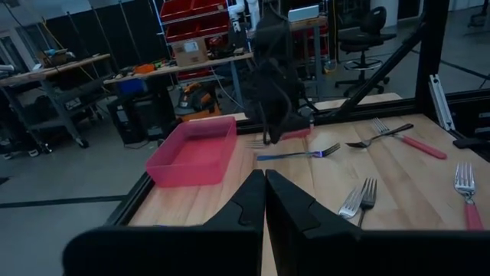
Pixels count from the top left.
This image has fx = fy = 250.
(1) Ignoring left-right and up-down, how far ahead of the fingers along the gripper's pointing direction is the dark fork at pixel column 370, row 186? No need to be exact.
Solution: Approx. 12 inches.
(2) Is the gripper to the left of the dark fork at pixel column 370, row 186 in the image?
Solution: Yes
